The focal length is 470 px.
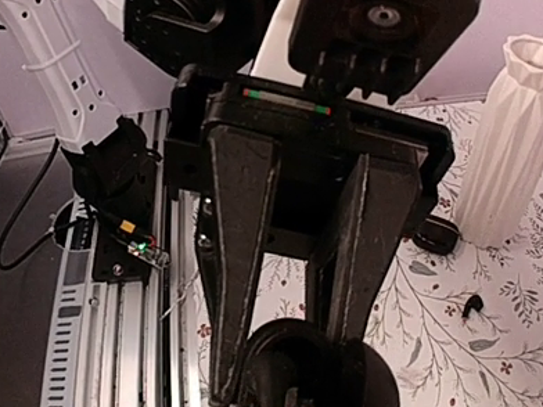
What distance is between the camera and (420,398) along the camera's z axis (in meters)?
0.410

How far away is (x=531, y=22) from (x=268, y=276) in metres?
0.606

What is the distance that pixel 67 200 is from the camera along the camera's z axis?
61.4cm

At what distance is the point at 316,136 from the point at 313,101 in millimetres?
16

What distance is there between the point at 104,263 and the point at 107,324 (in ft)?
0.258

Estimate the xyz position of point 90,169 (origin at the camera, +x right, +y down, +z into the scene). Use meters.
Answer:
(-0.186, -0.034, 0.461)

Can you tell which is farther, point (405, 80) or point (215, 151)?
point (215, 151)

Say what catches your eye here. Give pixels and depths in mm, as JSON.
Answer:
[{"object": "tiny black bud", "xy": [471, 302], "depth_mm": 464}, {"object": "white ribbed vase", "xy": [517, 139], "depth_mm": 394}]

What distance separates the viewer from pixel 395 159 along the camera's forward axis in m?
0.144

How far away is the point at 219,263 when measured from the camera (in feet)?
0.426

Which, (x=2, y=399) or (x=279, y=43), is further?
(x=2, y=399)

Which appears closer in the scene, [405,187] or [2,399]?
[405,187]

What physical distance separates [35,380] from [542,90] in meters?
0.572

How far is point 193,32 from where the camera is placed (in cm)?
22.5

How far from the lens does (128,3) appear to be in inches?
9.41

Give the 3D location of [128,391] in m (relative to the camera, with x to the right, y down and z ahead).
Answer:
(-0.142, 0.188, 0.433)

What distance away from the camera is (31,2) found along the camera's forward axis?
13.85 inches

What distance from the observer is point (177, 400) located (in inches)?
16.89
